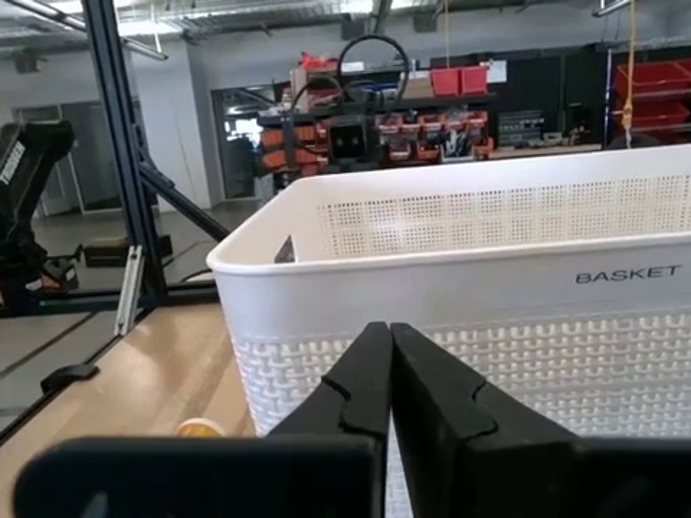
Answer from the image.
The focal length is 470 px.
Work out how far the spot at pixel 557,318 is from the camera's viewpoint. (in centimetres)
14.3 centimetres
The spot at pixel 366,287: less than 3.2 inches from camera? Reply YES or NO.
NO
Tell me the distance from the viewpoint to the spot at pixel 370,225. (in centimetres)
41.0 centimetres
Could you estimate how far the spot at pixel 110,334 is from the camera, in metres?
0.675 metres
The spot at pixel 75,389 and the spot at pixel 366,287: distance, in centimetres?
50.9 centimetres
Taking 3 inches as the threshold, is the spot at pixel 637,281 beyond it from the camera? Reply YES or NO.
YES
